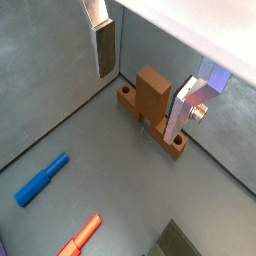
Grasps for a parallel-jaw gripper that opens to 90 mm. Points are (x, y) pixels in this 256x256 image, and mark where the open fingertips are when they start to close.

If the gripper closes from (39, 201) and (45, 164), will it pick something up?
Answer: Yes

